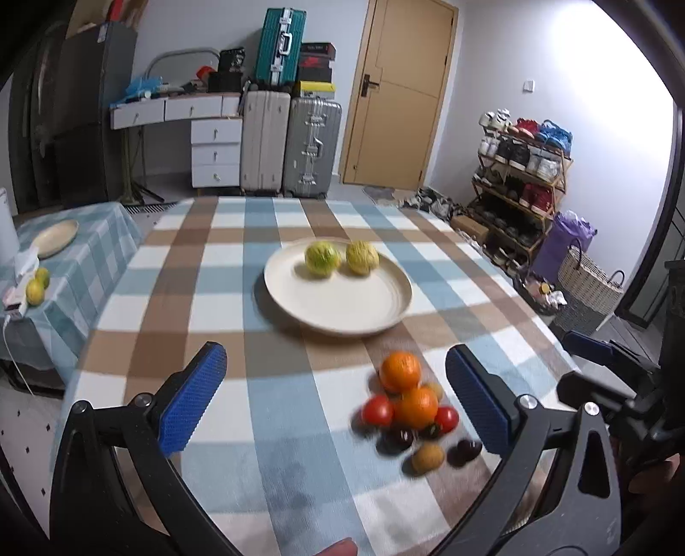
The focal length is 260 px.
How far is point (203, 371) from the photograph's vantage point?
0.09 metres

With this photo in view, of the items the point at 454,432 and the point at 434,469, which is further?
the point at 454,432

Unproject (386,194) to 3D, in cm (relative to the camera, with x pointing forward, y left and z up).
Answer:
(250.9, -50.3, 73.4)

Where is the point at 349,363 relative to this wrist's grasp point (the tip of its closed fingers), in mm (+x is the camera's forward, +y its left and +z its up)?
(152, -16, -71)

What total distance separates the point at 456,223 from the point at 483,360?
1.62 metres

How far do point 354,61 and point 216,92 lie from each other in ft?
4.26

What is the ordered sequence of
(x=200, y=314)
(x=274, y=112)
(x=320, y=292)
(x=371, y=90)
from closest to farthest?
(x=200, y=314) < (x=320, y=292) < (x=274, y=112) < (x=371, y=90)

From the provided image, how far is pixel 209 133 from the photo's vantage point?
4.881 ft

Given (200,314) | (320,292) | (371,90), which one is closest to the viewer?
(200,314)

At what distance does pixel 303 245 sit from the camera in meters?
0.43

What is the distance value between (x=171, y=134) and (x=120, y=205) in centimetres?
152.9

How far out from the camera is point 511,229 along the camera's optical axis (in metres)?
1.52

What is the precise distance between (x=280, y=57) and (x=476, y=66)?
1952 mm

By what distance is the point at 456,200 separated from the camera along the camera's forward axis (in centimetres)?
243.7

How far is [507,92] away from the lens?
1545mm

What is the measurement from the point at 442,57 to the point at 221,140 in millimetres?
2427

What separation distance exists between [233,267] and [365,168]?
246.2 cm

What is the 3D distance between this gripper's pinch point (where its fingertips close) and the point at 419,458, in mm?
154

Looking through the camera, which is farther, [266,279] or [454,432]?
[266,279]

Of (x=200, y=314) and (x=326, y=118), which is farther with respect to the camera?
(x=326, y=118)

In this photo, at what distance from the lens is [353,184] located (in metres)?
2.64

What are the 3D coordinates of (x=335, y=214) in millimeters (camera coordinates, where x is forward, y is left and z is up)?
(621, 1, 130)

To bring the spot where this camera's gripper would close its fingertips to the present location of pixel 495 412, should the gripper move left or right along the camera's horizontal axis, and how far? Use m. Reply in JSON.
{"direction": "right", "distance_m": 0.051}

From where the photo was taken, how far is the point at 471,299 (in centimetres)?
42.3

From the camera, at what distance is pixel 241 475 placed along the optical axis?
158 millimetres

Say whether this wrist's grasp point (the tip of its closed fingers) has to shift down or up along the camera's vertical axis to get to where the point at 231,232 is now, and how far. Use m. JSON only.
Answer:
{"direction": "up", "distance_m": 0.104}

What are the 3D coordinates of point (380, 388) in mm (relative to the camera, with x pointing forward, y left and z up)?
(260, -48, -129)
